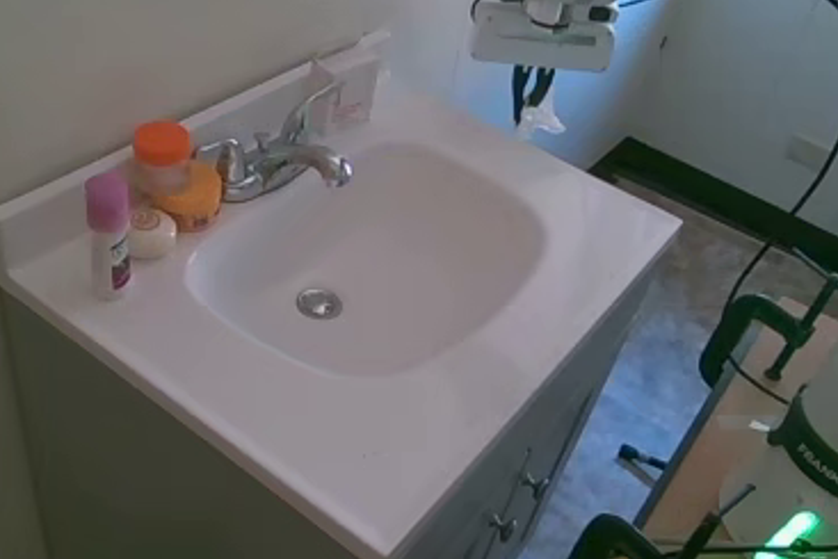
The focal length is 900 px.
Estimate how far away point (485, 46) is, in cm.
122.8
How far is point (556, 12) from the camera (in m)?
1.167
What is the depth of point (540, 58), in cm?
123.8
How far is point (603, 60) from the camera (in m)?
1.237
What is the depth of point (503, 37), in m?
1.219
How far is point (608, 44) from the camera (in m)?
1.217
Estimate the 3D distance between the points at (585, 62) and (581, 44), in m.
0.029
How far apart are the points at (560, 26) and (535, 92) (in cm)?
10.9
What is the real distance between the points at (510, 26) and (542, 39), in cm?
5.1
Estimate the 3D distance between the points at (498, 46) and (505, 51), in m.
0.012
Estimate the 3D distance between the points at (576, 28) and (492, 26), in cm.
11.2
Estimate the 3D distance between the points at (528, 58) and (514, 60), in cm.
1.9
